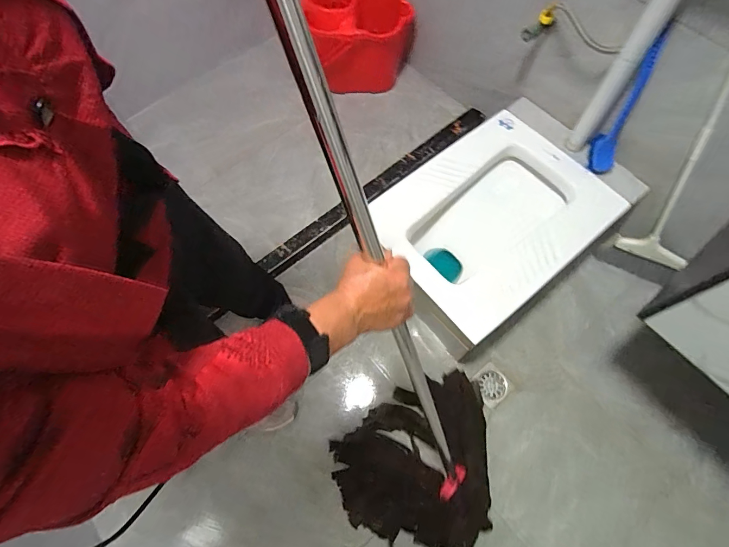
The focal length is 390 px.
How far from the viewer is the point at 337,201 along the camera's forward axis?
53.80 inches

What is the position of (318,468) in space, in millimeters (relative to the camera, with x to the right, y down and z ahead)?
(-121, 515, 1041)

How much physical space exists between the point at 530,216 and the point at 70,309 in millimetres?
1107

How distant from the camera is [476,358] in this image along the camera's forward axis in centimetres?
113.5

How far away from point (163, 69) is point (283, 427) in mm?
1370

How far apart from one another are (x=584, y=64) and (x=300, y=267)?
3.231 feet

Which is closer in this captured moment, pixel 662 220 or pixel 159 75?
pixel 662 220

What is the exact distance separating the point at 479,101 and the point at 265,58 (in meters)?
0.881

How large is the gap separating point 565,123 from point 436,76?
0.535 metres

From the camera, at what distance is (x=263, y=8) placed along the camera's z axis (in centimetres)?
146.8

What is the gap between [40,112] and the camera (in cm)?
20.9

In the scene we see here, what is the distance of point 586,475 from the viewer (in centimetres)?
100.8

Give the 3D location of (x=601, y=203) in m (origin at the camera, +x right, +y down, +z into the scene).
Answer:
(0.649, -0.193, 1.052)

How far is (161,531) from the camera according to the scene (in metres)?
1.002

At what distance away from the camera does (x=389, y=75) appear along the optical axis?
4.687 feet

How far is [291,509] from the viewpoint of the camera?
101.2cm

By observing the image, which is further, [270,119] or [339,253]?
[270,119]

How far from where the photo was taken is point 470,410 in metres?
1.074

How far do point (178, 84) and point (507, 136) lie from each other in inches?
49.34

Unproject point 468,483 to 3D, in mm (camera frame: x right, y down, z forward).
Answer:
(265, 535, 995)

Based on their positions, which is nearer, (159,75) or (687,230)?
(687,230)
